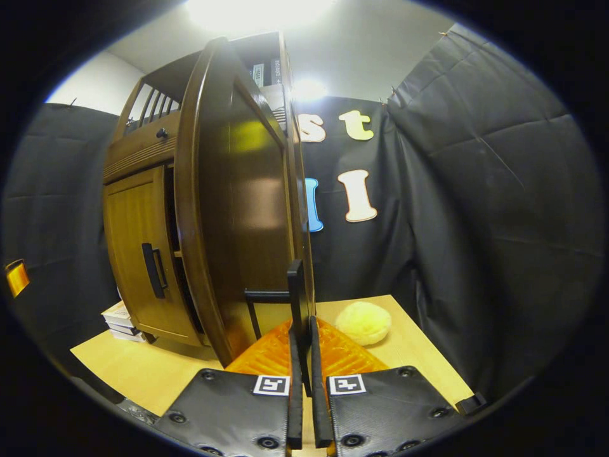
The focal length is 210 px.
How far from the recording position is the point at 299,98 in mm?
1127

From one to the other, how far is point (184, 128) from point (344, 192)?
3.361 ft

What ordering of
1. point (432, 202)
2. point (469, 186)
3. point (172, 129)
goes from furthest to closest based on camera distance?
1. point (432, 202)
2. point (469, 186)
3. point (172, 129)

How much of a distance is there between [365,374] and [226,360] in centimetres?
8.0

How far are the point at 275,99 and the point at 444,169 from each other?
705 millimetres

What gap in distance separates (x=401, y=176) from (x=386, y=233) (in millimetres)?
372

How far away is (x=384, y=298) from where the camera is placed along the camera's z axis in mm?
789

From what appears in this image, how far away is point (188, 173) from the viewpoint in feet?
0.27

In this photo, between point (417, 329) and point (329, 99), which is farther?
point (329, 99)

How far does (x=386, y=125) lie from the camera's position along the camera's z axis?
1068mm

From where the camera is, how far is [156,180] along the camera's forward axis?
13.78 inches

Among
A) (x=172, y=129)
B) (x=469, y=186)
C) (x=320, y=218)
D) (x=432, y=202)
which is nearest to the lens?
(x=172, y=129)

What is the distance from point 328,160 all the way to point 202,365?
3.791 feet

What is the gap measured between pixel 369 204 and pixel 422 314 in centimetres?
70.5

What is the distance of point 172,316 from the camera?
0.38m

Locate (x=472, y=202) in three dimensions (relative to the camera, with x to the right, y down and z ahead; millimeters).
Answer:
(585, -106, 528)

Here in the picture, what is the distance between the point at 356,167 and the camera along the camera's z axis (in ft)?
3.49

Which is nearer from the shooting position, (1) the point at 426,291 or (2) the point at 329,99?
(1) the point at 426,291

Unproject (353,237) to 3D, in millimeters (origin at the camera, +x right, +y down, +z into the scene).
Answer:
(257, 51, 1056)

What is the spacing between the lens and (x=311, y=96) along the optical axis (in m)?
1.14

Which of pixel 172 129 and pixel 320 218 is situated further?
pixel 320 218

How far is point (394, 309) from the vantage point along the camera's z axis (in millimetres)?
670

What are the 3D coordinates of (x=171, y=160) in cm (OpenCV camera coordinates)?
(-28.3, -16.6, 34.8)
